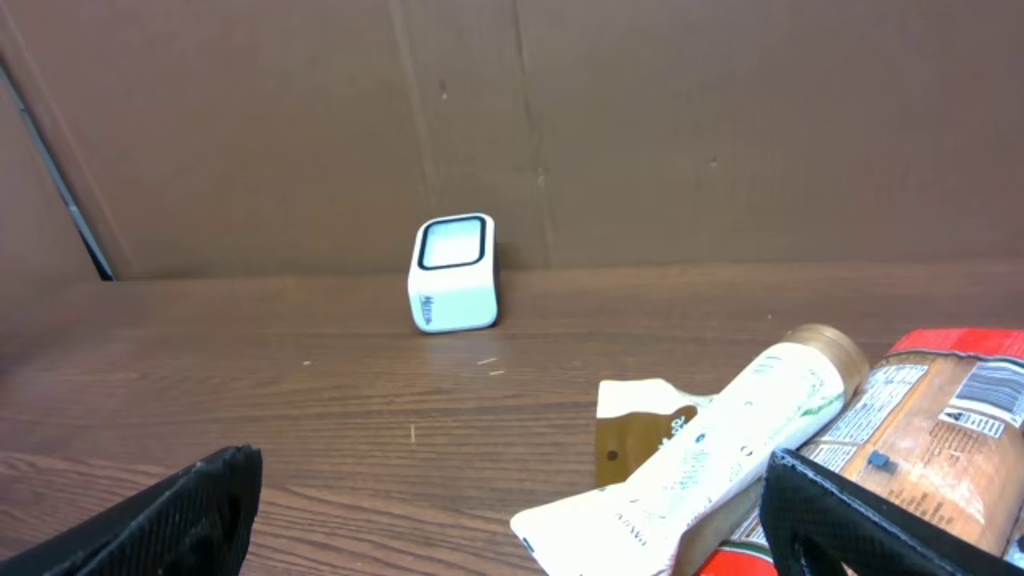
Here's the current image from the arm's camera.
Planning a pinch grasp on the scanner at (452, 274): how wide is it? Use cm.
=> 9.3
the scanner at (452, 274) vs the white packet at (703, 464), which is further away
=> scanner
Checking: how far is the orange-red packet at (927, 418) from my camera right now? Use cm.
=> 25.6
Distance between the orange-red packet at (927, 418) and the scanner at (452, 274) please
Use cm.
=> 39.1
